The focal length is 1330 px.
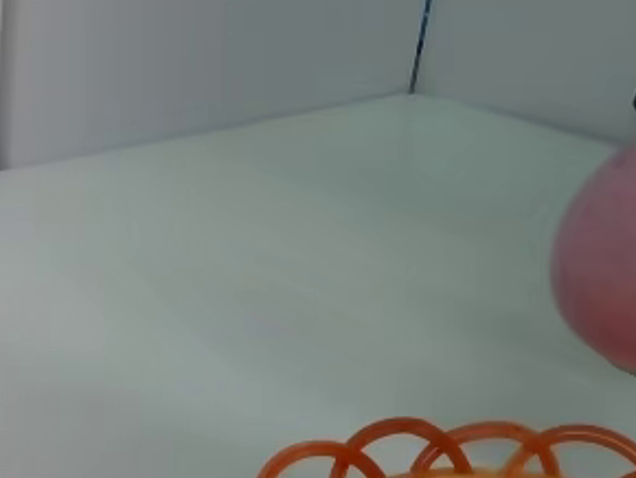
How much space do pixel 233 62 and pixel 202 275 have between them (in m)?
0.208

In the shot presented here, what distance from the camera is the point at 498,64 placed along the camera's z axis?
90.4 cm

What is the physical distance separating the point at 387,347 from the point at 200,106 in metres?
0.251

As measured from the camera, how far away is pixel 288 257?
0.576m

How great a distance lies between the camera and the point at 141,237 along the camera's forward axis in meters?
0.572

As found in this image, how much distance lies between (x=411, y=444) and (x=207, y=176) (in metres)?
0.289

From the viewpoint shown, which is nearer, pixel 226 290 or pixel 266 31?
pixel 226 290

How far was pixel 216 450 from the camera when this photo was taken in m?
0.403

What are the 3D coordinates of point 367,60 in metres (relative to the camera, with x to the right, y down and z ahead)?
(0.031, -0.111, 0.846)

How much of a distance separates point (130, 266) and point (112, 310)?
0.160ft

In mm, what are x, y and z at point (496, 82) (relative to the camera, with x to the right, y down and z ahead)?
(120, -105, 907)

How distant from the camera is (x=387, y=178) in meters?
0.716

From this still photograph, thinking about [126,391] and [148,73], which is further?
[148,73]

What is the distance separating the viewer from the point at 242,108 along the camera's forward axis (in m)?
0.739

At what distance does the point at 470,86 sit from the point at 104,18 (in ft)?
1.166

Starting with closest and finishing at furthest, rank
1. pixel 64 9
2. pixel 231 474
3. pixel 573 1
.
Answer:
pixel 231 474 → pixel 64 9 → pixel 573 1

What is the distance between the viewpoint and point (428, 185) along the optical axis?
719mm

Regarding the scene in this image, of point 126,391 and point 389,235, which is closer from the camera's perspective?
point 126,391

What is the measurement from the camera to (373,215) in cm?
65.3

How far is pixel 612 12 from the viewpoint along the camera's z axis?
860 mm

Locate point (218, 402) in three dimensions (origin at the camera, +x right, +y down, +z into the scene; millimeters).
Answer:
(-33, 53, 435)

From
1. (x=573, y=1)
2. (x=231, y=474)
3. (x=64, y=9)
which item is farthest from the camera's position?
(x=573, y=1)

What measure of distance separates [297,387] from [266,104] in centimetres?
33.0
